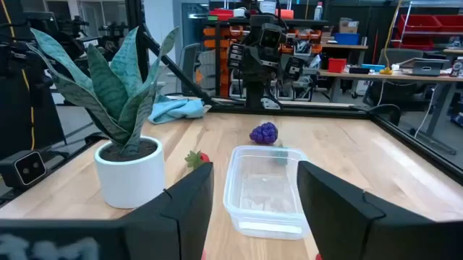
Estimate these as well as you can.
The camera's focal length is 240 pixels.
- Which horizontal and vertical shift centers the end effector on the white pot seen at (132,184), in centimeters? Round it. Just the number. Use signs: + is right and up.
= -15, -13
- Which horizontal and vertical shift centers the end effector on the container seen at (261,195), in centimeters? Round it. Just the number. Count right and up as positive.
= +4, -17
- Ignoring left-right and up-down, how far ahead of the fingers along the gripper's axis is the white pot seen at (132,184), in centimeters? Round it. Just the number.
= 19
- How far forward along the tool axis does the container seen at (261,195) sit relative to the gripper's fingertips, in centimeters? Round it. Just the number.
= 22
